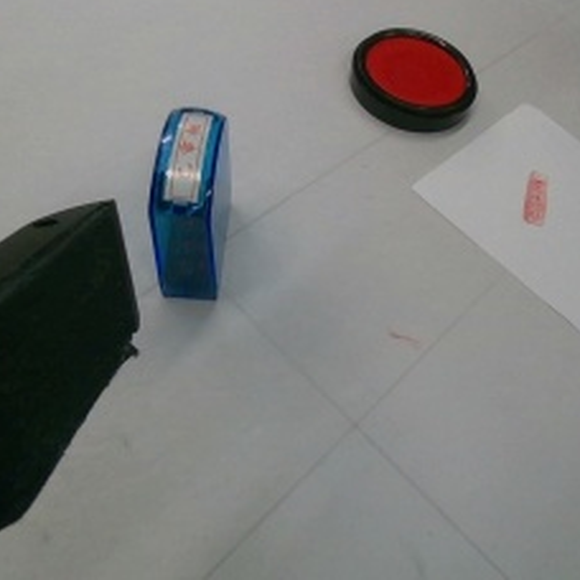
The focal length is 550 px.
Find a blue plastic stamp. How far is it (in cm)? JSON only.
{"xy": [192, 176], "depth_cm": 17.4}
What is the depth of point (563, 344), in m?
0.239
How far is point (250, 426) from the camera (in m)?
0.194
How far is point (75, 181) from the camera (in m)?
0.231
